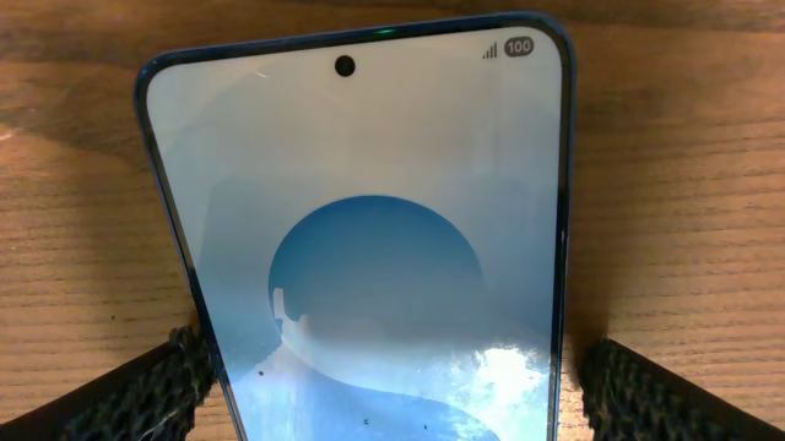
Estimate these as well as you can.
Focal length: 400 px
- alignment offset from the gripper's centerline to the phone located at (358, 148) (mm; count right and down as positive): (-6, -52)
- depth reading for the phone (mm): 71
